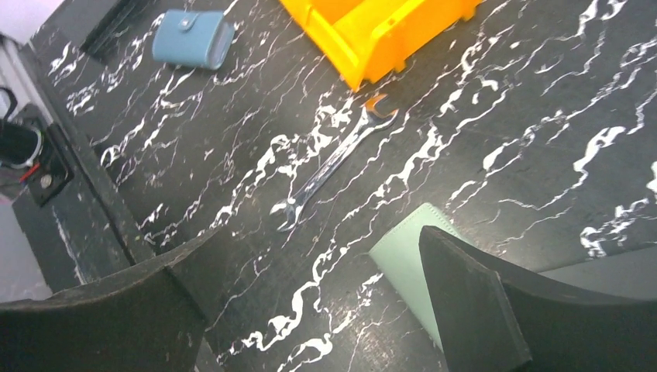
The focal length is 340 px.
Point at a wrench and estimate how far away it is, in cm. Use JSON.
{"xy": [375, 122], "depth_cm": 35.8}
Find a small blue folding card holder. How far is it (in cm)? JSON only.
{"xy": [194, 34], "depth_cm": 43.9}
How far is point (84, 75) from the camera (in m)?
0.55
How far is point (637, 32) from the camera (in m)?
0.30
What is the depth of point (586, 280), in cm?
24.7
